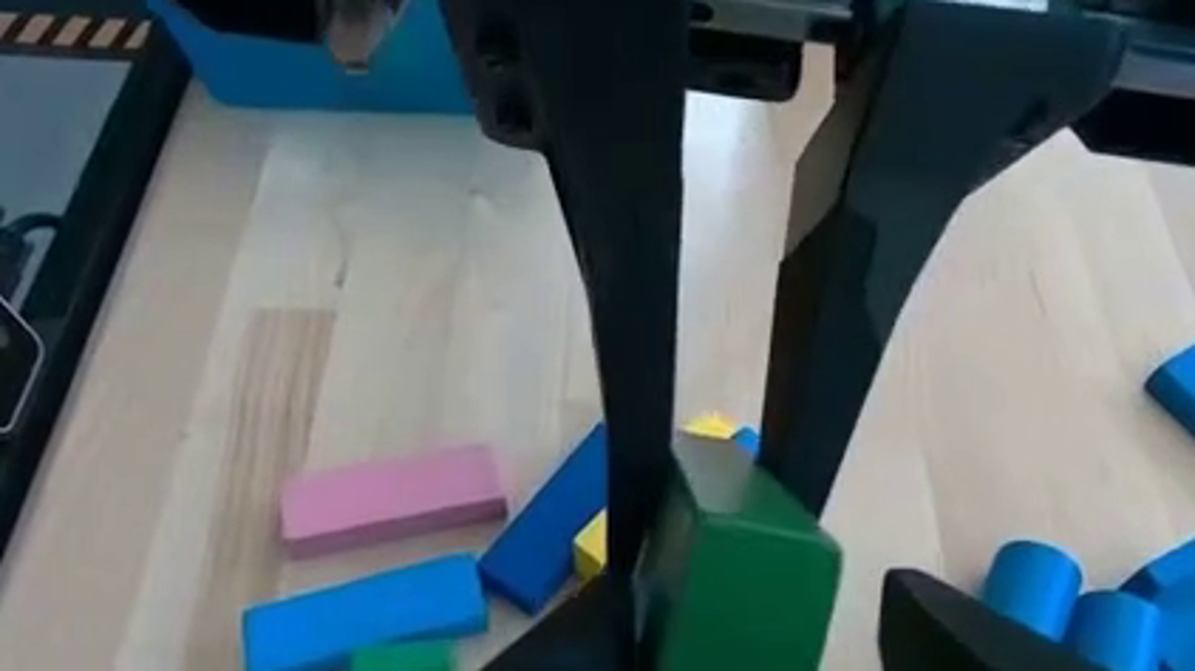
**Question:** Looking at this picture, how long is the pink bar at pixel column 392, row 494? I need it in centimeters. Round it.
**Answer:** ~8 cm

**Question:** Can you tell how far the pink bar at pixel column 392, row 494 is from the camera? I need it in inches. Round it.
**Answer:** ~13 in

